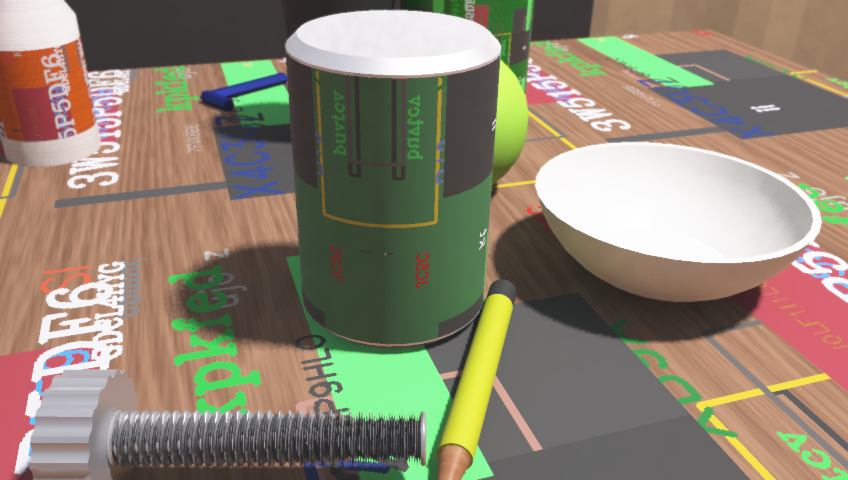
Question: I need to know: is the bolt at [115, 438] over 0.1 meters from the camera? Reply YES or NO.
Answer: YES

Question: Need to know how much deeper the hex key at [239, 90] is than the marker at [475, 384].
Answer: 0.281 meters more distance.

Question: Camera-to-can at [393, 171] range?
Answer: That's 0.246 meters.

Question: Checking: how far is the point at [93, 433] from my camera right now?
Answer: Close to 0.199 meters.

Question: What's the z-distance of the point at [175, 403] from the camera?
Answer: The camera is 0.256 meters from the point at [175, 403].

